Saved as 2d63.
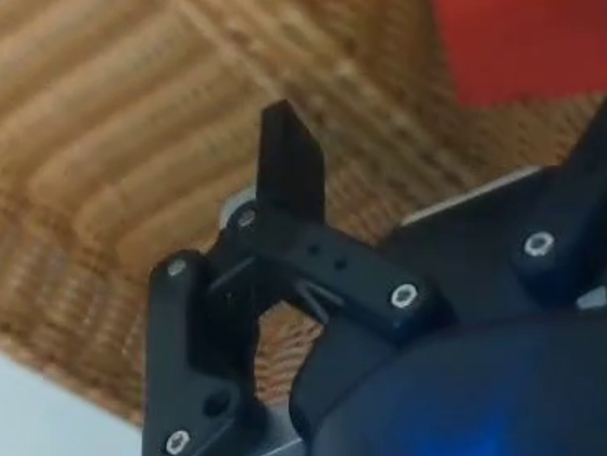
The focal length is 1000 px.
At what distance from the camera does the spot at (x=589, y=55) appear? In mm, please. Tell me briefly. Its depth is about 284 mm.
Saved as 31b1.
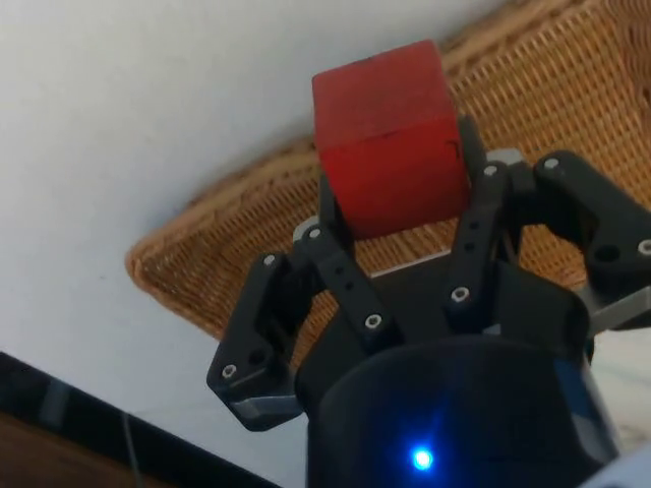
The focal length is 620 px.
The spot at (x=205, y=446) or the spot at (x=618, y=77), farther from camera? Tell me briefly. Looks like the spot at (x=205, y=446).
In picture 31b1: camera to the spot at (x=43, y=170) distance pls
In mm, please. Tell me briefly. About 459 mm from the camera.
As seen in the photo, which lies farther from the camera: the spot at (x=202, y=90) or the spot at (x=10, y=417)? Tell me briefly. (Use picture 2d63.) I'd go with the spot at (x=10, y=417).
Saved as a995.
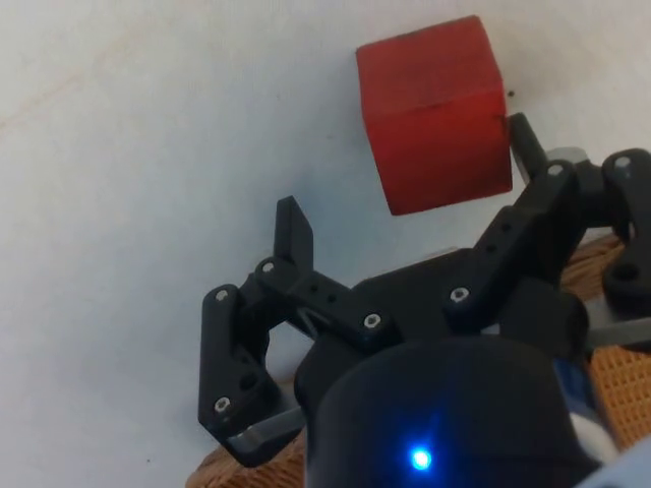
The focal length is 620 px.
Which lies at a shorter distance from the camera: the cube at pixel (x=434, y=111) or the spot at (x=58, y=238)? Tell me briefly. That's the cube at pixel (x=434, y=111).
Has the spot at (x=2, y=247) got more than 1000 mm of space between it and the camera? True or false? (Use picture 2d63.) false
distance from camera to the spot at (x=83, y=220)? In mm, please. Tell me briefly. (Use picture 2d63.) Roughly 433 mm from the viewpoint.
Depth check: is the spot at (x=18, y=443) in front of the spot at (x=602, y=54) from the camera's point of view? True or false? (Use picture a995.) false
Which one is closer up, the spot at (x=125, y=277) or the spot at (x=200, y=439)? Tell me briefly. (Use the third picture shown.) The nearer one is the spot at (x=125, y=277).
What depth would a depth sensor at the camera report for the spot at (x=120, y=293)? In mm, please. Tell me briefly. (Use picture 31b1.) It's roughly 572 mm from the lens.
